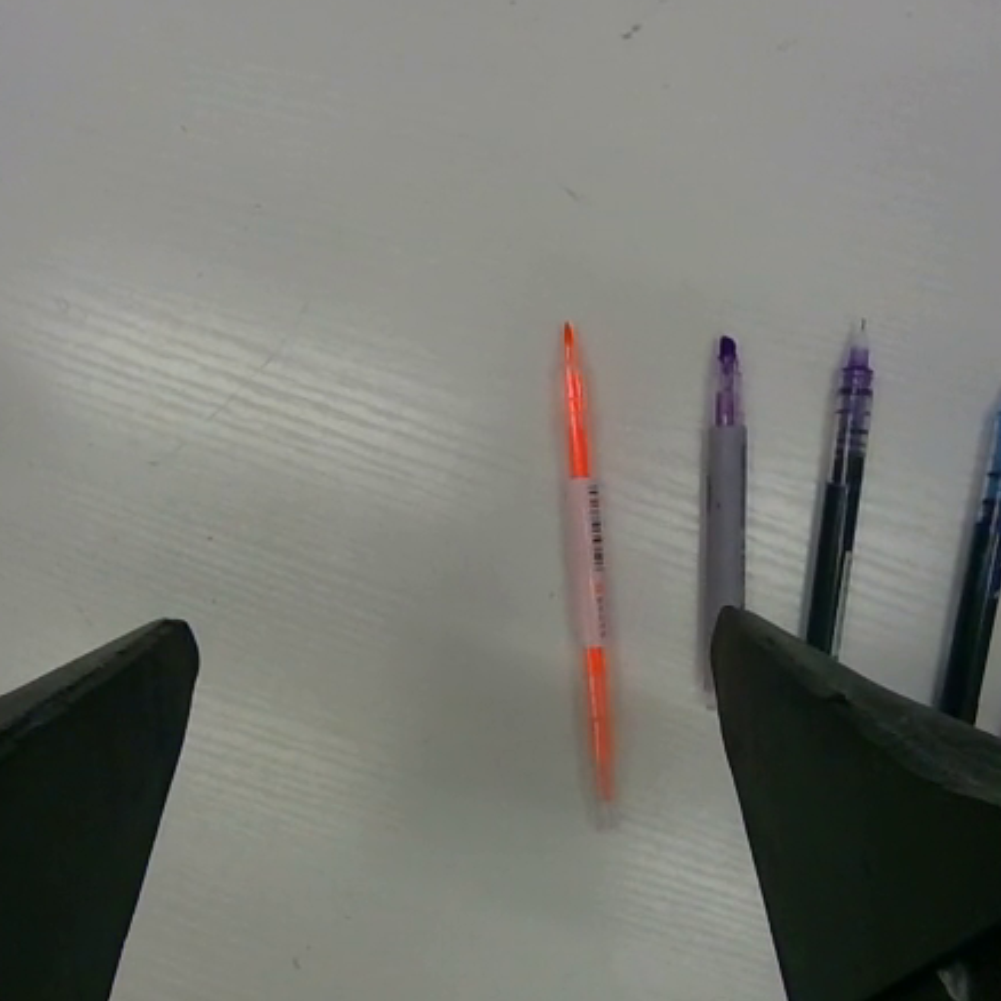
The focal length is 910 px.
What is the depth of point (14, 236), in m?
0.272
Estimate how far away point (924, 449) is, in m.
0.252
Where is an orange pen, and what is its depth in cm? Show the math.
Location: (586, 529)
Opposite edges: (570, 322), (605, 810)
Span in the image = sqrt((605 - 570)^2 + (810 - 322)^2) = 489 px
True span: about 14.0 cm
Depth = focal length * true span / span in the image = 910 * 14.0 / 489 = 26.1 cm
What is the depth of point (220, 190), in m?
0.267
